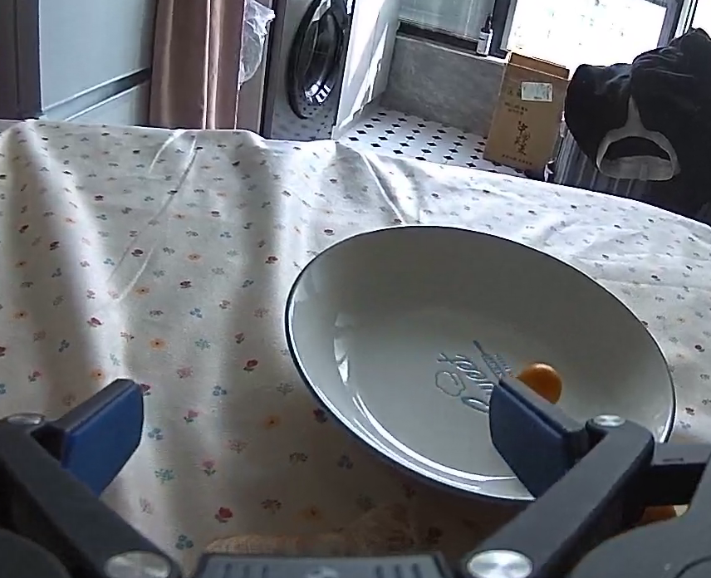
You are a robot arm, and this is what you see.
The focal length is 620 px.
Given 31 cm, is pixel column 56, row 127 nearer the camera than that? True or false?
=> false
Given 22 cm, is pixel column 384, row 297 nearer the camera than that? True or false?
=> false
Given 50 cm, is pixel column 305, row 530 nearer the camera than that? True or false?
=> true
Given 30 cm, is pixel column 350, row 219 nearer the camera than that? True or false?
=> false
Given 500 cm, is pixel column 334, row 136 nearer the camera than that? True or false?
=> true
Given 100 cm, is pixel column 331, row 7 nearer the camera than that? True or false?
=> false
